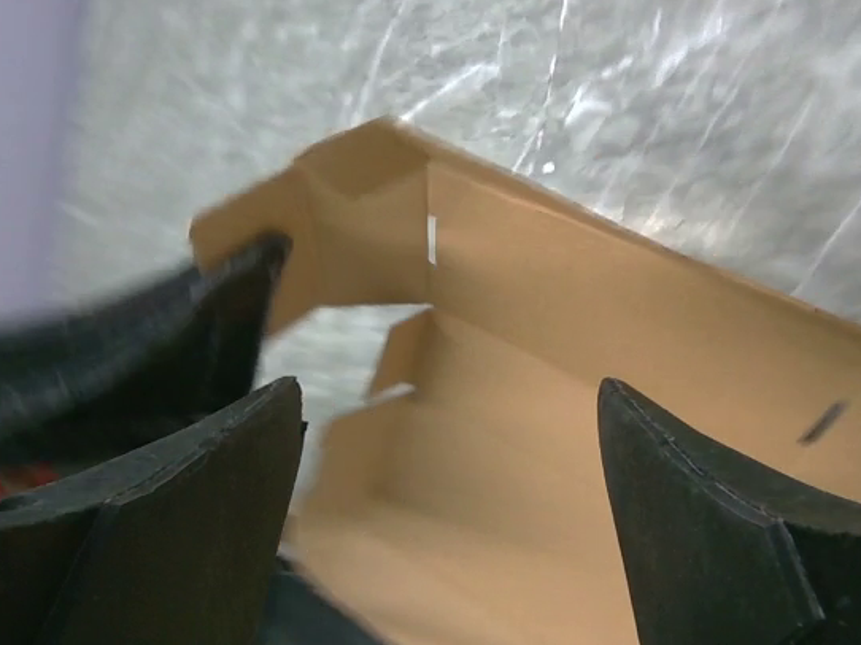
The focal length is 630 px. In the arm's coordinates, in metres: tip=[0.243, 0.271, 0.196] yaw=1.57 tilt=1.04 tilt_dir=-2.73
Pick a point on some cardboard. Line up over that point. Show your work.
Cardboard: pixel (453, 523)
Spot straight below the gripper: (662, 370)
Error right in the picture ~ -0.122 m
Error up in the picture ~ -0.090 m
Picture right, in the arm's axes = (cos(yaw), sin(yaw)) = (cos(1.57), sin(1.57)) = (0.001, 1.000)
Picture up, in the arm's axes = (-sin(yaw), cos(yaw)) = (-1.000, 0.001)
Move = error right * picture right + error up * picture up = -0.122 * (0.001, 1.000) + (-0.090) * (-1.000, 0.001) = (0.090, -0.122) m
Target = tip + move = (0.243, 0.271) + (0.090, -0.122) = (0.333, 0.149) m
Length of the move = sqrt(0.090**2 + (-0.122)**2) = 0.152 m
Lined up to begin with (within 0.02 m)? 0.152 >= 0.02, so no
